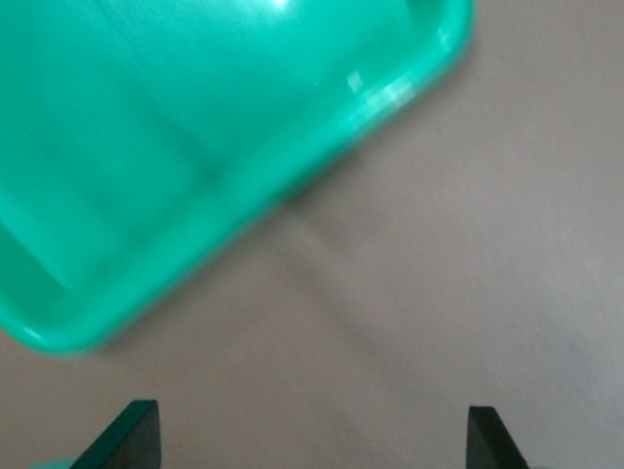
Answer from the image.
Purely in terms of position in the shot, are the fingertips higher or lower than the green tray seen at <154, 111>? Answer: lower
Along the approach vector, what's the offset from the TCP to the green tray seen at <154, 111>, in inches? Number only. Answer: 3.1
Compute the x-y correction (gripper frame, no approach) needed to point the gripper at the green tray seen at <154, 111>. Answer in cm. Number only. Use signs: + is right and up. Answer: [-7.6, 11.2]
